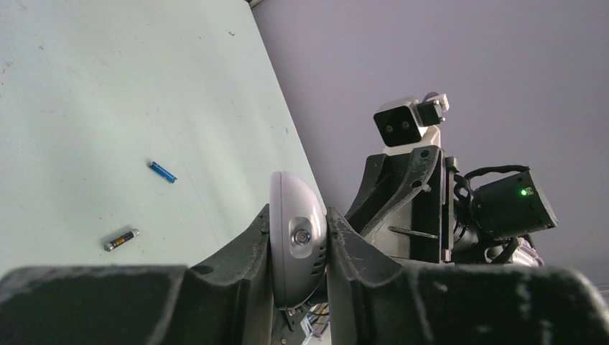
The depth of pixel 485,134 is 75.1 centimetres.
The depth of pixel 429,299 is 3.5 centimetres.
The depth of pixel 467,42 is 73.5 centimetres.
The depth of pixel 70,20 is 41.2 centimetres.
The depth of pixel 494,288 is 3.3 centimetres.
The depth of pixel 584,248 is 71.3 centimetres.
